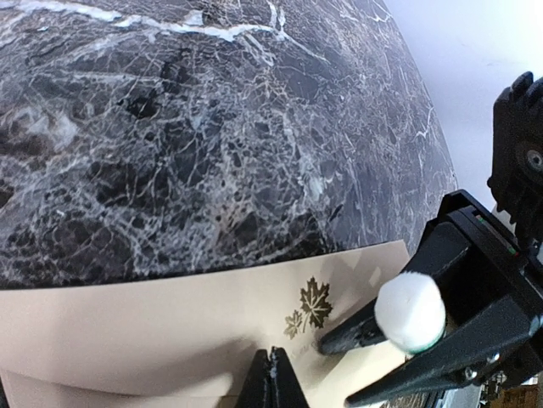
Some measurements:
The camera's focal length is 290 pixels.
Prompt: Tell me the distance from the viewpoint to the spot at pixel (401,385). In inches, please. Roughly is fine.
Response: I'd estimate 3 in.

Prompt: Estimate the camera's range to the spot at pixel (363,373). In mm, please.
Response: Close to 136 mm.

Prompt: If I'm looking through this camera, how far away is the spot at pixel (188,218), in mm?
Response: I'd say 90 mm.

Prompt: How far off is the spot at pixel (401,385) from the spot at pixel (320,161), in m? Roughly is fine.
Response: ~0.11 m

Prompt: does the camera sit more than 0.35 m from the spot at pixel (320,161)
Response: No.

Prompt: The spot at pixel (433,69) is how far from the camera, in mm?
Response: Depth: 451 mm.

